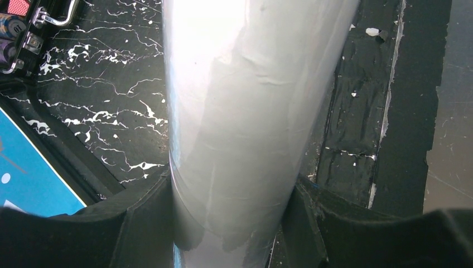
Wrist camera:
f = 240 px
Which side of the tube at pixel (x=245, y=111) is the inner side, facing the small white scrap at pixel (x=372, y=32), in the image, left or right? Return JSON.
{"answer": "right"}
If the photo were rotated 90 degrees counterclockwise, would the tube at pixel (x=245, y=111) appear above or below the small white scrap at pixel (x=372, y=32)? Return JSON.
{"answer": "below"}
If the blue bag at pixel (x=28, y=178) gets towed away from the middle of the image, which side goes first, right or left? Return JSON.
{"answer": "left"}
